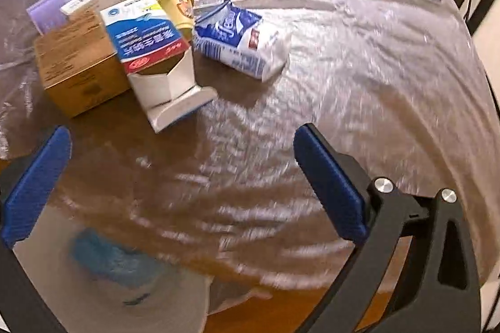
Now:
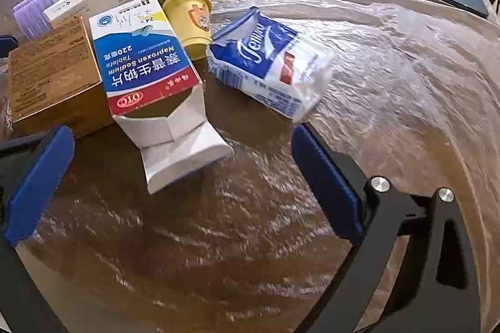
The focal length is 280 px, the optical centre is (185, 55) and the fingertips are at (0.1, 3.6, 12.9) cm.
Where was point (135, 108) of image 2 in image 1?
[143, 68]
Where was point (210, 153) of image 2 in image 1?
[201, 96]
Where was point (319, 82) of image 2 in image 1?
[281, 51]
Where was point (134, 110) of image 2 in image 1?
[142, 69]
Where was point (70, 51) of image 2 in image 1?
[88, 34]
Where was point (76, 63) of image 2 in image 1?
[94, 42]
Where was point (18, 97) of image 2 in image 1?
[48, 69]
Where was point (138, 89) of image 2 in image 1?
[145, 55]
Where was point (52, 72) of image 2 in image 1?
[76, 50]
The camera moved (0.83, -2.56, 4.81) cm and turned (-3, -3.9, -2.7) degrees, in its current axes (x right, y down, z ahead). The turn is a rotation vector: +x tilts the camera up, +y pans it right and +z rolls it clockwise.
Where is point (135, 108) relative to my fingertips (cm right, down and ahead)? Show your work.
In image 1: (143, 68)
Lens distortion: small
Corrected for the turn = (143, 68) rotated by (3, 3.9, 2.7) degrees = (162, 52)
Shift in y = 52 - 108 = -56 px
Pixels from centre = 52 - 55 = -3 px
Depth = (focal length × move down - pixels from centre × move ahead) / shift = (280 × (-2.56) - (-3) × 4.81) / (-56) = (-716.8 - (-14.43)) / (-56) = -702.37 / (-56) = 12.5 cm
Right of the camera = (x - centre x) × depth / focal length = (135 - 185) × 12.5 / 280 = -2.2 cm
Down from the camera = (y - centre y) × depth / focal length = (108 - 55) × 12.5 / 280 = 2.4 cm
From the fingertips = (right, down, depth) - fingertips = (-2.2, 2.4, 12.5) - (0.1, 3.6, 12.9) = (-2.3, -1.2, -0.4) cm
Between the fingers? maybe
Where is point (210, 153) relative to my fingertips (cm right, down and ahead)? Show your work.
In image 1: (201, 96)
Lens distortion: small
Corrected for the turn = (201, 96) rotated by (3, 3.9, 2.7) degrees = (218, 82)
Shift in y = 82 - 153 = -71 px
Pixels from centre = 82 - 55 = 27 px
Depth = (focal length × move down - pixels from centre × move ahead) / shift = (280 × (-2.56) - 27 × 4.81) / (-71) = (-716.8 - 129.87) / (-71) = -846.67 / (-71) = 11.9 cm
Right of the camera ≈ 1.1 cm
Down from the camera ≈ 4.4 cm
From the fingertips = (right, down, depth) - fingertips = (1.1, 4.4, 11.9) - (0.1, 3.6, 12.9) = (1.0, 0.8, -1.0) cm
Between the fingers? yes
